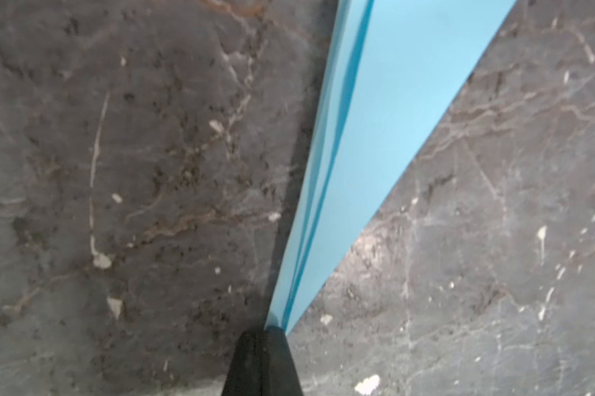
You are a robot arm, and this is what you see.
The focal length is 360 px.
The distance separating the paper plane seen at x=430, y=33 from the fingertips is 3 inches.
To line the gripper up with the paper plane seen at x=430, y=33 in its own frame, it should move 2 inches right and 3 inches up.
